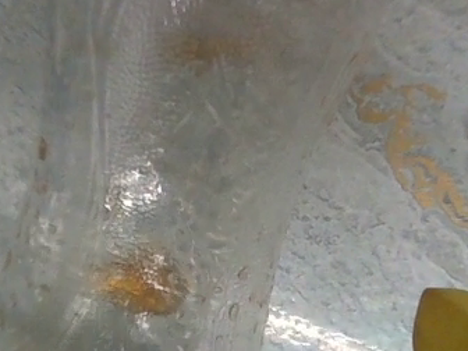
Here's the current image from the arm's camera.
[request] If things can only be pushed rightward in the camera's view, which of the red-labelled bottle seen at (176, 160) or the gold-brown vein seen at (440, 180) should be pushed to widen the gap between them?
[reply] the gold-brown vein
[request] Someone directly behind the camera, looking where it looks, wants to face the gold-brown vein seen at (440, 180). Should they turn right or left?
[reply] right
